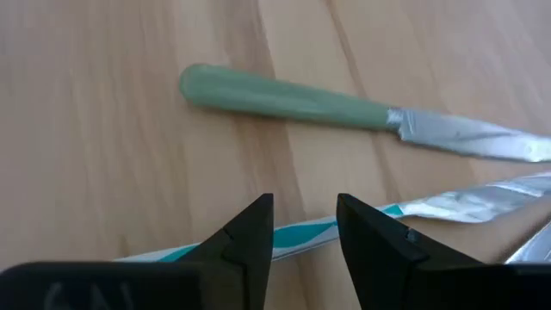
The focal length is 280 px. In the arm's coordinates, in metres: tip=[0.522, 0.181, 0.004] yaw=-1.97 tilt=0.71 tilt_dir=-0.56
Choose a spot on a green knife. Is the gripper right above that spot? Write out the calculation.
Green knife: pixel (284, 98)
Spot straight below the gripper: (303, 204)
Offset right in the picture ≈ -0.010 m
Offset up in the picture ≈ 0.039 m
Picture right, in the arm's axes = (cos(yaw), sin(yaw)) = (cos(-1.97), sin(-1.97)) = (-0.389, -0.921)
Picture up, in the arm's axes = (-sin(yaw), cos(yaw)) = (0.921, -0.389)
Move = offset right × picture right + offset up × picture up = -0.010 × (-0.389, -0.921) + 0.039 × (0.921, -0.389) = (0.040, -0.006) m
Goal = tip + move = (0.522, 0.181) + (0.040, -0.006) = (0.562, 0.175) m
Length of the move = √(0.040² + (-0.006)²) = 0.040 m
Lined up (within 0.02 m)? 0.040 ≥ 0.02, so no
